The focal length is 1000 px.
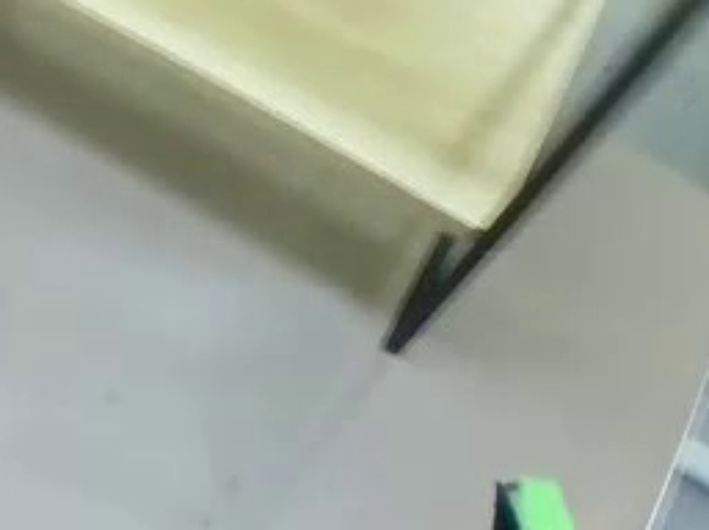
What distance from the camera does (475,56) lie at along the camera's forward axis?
0.42 metres

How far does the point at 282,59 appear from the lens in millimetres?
399

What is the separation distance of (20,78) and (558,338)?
0.34 m

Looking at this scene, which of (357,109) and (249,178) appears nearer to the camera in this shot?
(357,109)

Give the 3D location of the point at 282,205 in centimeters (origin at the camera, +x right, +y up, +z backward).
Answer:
(-3.9, 3.3, -55.3)

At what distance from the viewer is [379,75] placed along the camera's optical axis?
15.95 inches

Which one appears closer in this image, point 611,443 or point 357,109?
point 357,109

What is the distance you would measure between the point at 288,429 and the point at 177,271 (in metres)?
0.10

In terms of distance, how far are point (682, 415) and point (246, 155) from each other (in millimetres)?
293

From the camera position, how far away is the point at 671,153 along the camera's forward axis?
65.14 inches

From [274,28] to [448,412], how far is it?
0.767 feet

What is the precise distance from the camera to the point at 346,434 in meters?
0.52

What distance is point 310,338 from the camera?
531 millimetres

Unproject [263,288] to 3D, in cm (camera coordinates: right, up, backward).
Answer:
(-4.9, -1.3, -53.5)

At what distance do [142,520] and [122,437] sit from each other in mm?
44

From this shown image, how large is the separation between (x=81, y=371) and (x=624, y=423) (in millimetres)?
302

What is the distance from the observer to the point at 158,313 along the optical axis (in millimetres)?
518

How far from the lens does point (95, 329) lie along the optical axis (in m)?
0.51

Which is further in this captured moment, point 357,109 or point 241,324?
point 241,324

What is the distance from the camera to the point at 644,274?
1.919 feet

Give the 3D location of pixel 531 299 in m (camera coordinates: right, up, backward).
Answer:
(0.101, -0.019, -0.564)
